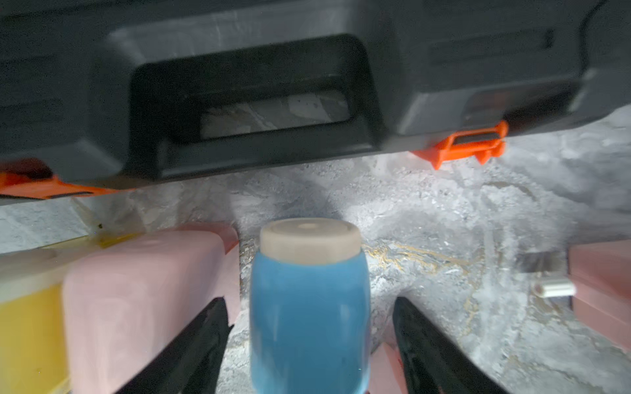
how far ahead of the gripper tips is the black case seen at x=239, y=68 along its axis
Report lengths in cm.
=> 6
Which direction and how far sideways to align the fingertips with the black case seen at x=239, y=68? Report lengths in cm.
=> left: 4
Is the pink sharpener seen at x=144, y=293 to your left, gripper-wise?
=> Yes.
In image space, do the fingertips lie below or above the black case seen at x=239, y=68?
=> Below.
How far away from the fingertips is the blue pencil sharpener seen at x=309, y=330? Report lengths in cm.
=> 1
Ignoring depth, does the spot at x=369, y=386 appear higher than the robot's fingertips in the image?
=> No.
